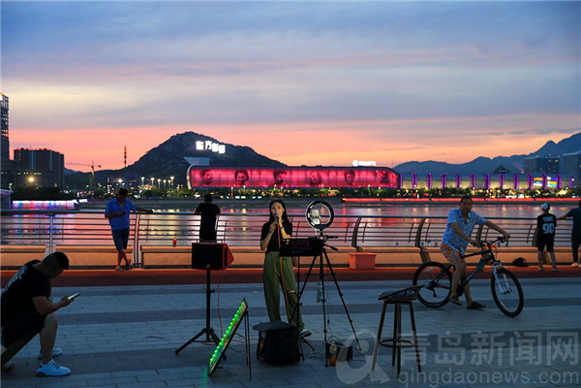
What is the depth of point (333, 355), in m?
7.711
